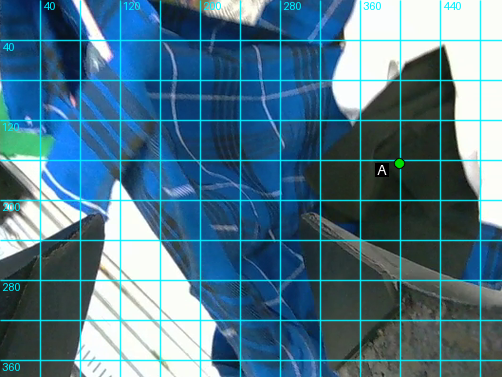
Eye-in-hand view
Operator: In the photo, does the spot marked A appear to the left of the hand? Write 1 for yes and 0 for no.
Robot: 0
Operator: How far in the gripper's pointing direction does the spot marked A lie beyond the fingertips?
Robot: 162 millimeters
